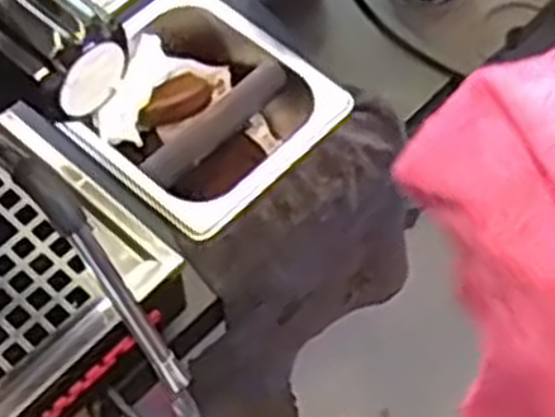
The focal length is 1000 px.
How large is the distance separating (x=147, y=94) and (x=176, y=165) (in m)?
0.073

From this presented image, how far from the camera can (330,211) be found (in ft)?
2.233

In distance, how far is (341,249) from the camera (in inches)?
28.04

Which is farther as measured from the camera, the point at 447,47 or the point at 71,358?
the point at 447,47

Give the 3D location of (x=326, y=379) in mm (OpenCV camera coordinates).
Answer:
(77, 271, 1564)

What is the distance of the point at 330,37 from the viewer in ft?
2.504

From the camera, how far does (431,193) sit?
1.404 feet

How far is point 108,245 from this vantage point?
56.3 cm

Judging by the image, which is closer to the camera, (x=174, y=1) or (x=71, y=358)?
(x=71, y=358)

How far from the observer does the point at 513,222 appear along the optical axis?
40.1 centimetres

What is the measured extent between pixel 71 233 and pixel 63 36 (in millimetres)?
97

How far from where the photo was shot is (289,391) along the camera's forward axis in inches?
61.47

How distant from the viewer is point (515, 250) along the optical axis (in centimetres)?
40.2

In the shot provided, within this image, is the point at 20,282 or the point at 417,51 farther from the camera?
the point at 417,51

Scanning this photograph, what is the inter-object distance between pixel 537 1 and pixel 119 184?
1.138ft

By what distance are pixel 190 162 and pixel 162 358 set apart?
0.934 feet

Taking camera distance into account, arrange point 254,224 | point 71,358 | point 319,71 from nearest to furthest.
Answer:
point 71,358 → point 254,224 → point 319,71

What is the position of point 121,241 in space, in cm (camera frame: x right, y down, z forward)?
(-8.9, 1.9, 56.3)

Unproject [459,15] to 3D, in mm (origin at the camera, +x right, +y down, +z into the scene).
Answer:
(135, -142, 748)

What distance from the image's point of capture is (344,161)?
695 mm

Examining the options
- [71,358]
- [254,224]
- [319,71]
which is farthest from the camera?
[319,71]

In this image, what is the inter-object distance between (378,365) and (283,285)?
2.989 feet

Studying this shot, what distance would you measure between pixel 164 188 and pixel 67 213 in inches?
11.42
